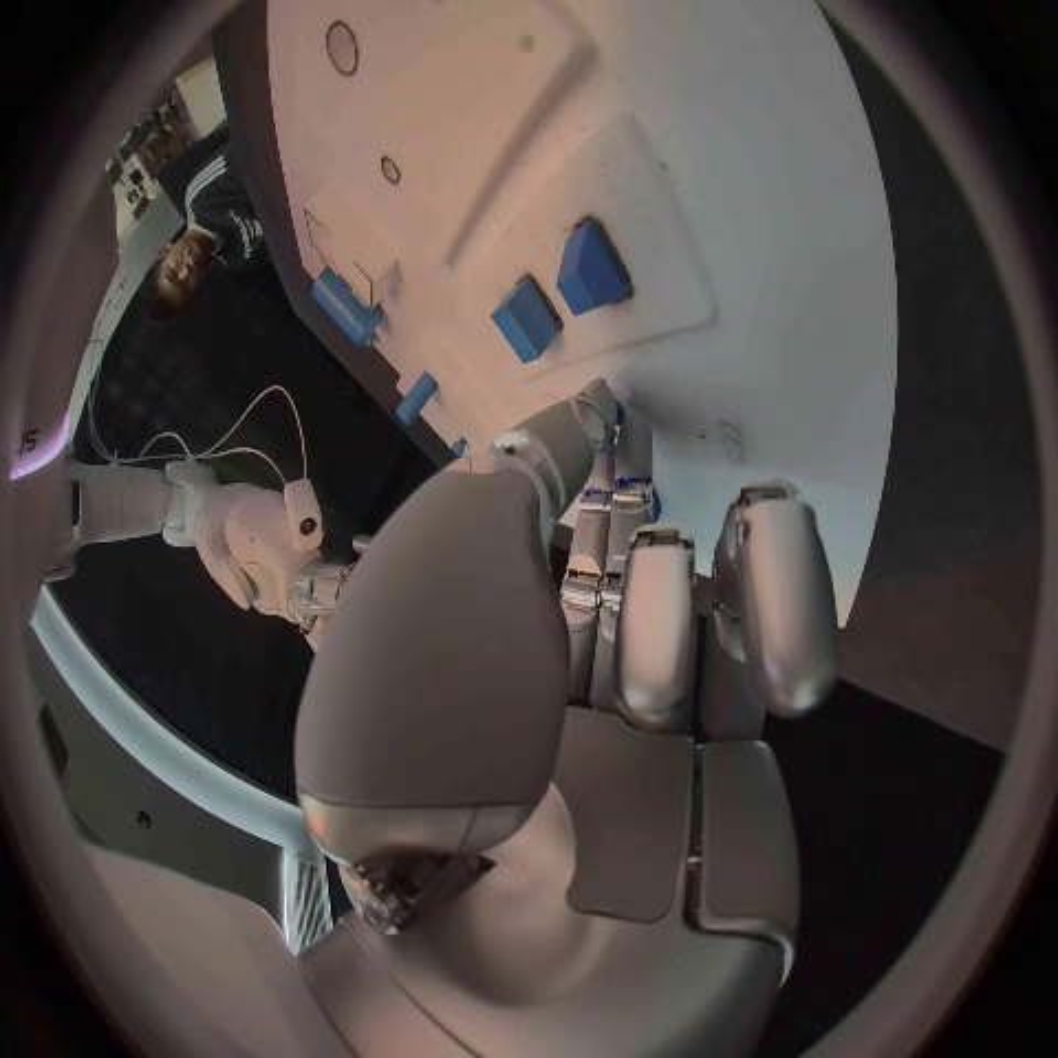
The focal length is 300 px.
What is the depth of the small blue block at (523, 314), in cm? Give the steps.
Physical size ≈ 2.1 cm
Edges: (510, 295), (545, 346)
Size in pixels = √((545 − 510)² + (346 − 295)²) = 62 px
Depth = focal length × physical size ÷ size in pixels = 300 × 2.1 ÷ 62 = 10.2 cm
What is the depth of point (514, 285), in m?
0.108
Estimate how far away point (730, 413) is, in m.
0.097
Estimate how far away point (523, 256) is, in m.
0.094
